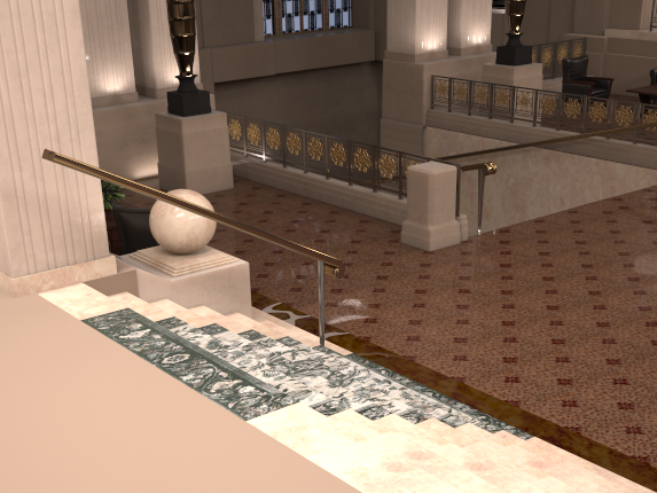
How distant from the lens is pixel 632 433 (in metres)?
6.63

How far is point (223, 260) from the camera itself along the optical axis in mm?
7649

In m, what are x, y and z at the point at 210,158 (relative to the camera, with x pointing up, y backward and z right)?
(1.09, -13.06, -1.49)

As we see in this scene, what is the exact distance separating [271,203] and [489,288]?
393 cm

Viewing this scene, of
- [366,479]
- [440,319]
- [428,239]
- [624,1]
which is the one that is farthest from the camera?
[624,1]

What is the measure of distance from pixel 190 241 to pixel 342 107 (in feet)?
59.5

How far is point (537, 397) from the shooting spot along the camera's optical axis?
7194mm

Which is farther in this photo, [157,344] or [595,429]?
[595,429]

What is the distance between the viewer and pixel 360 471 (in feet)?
14.1

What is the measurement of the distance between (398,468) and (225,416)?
3.19 ft

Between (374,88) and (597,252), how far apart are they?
632 inches

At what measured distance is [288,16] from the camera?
24.2m

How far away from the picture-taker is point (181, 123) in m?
12.7

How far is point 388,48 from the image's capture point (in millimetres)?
17506

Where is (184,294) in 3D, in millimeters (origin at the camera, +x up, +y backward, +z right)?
(-347, -7386, -1054)

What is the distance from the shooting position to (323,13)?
24828 mm

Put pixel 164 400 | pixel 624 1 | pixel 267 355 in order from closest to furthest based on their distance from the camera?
pixel 164 400 → pixel 267 355 → pixel 624 1

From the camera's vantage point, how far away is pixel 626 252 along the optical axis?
1036 cm

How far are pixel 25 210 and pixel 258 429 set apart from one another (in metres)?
2.66

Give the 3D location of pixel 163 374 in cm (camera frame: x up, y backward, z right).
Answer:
(-68, -535, -88)

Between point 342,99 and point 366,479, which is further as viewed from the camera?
point 342,99

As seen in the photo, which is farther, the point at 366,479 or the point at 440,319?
the point at 440,319

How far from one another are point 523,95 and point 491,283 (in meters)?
6.58
